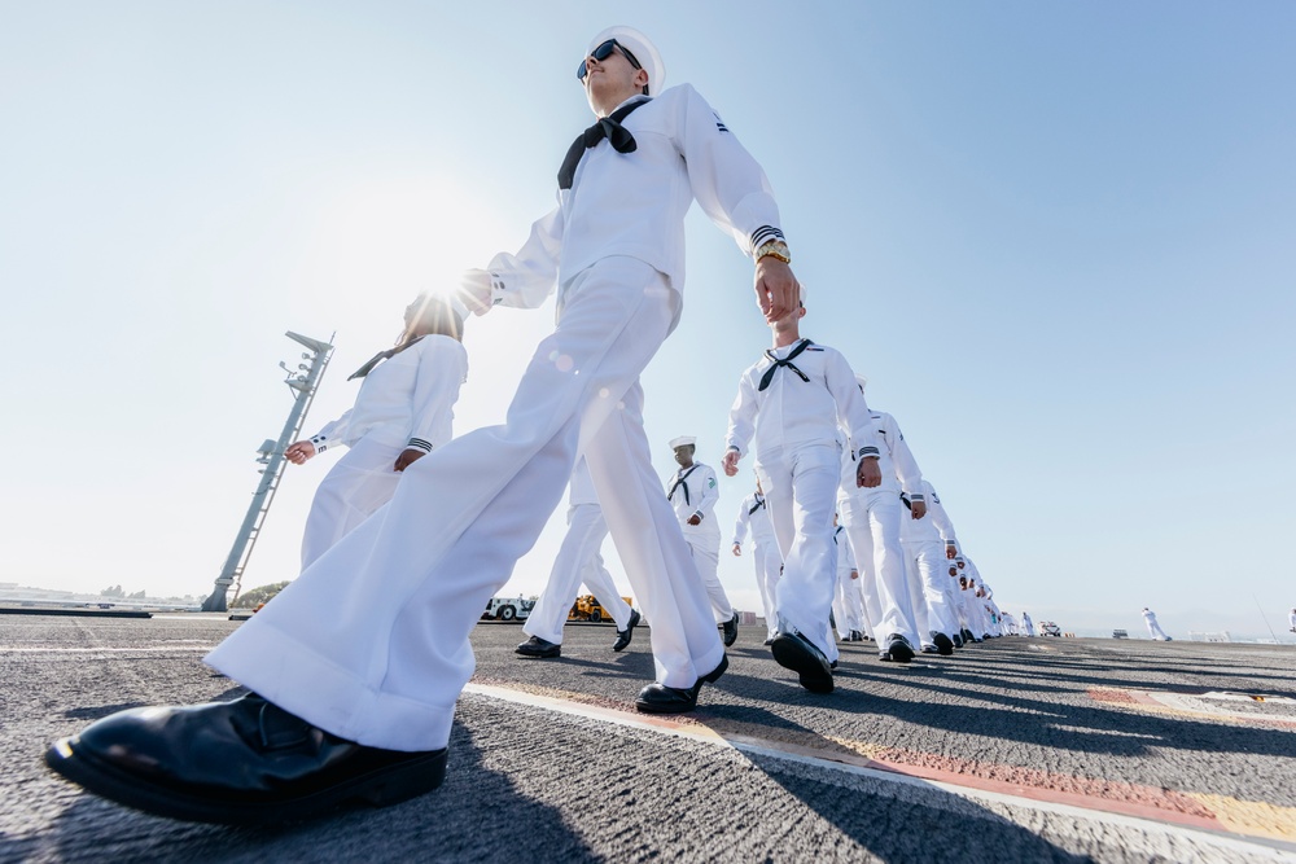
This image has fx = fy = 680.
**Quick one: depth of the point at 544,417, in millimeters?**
Roughly 859 mm

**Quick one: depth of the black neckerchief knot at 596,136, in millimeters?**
Roughly 1189 mm

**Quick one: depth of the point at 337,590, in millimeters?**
Roughly 693 mm

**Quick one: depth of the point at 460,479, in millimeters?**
Roughly 779 mm

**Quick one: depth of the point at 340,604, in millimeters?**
Roughly 684 mm

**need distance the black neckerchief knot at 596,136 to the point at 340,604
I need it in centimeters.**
Roughly 88.4 cm

